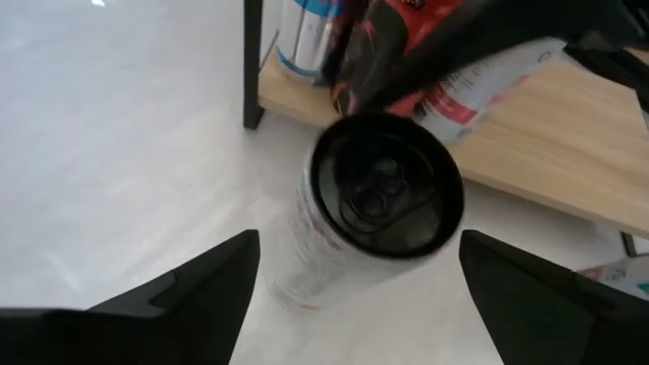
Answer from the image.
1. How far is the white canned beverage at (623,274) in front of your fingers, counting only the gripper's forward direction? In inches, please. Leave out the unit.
2.4
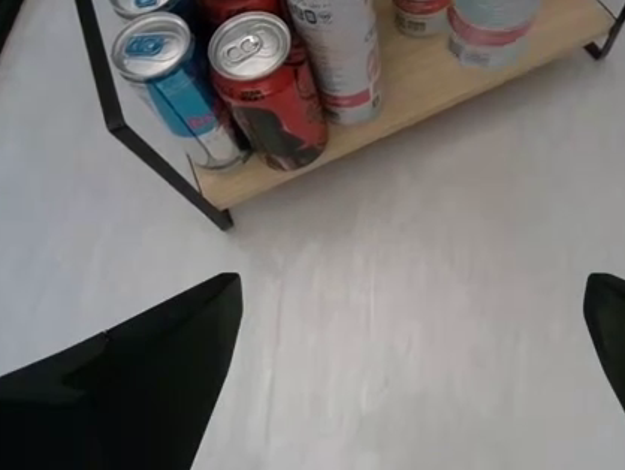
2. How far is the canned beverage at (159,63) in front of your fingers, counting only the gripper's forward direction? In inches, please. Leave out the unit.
8.4
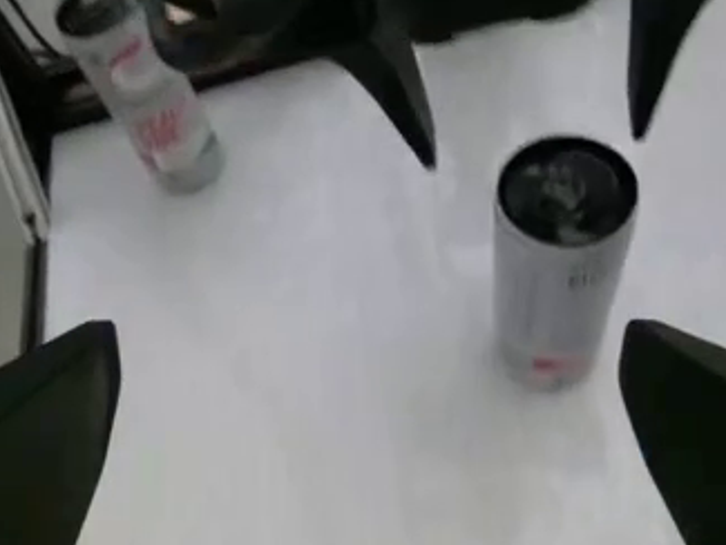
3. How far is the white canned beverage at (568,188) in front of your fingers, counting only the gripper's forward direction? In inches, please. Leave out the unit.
7.2
